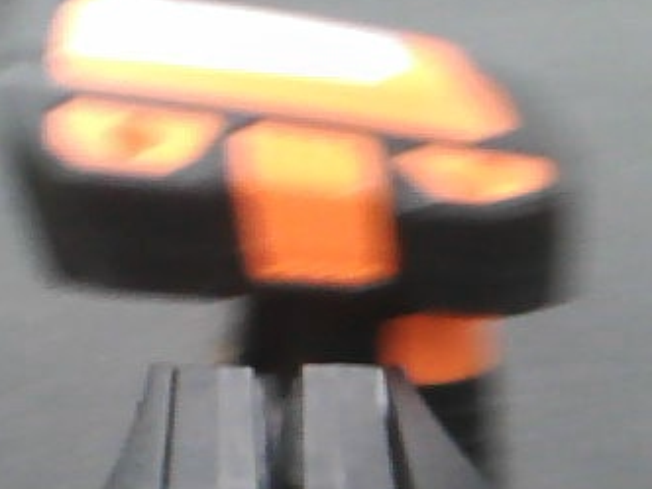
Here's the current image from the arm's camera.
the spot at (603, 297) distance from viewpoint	15 in
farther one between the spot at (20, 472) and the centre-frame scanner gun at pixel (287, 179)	The spot at (20, 472)
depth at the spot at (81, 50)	6 in
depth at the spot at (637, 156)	19 in
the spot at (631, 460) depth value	13 in
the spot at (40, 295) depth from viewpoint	16 in
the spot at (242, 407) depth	4 in
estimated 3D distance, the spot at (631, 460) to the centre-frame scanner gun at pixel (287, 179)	8 in
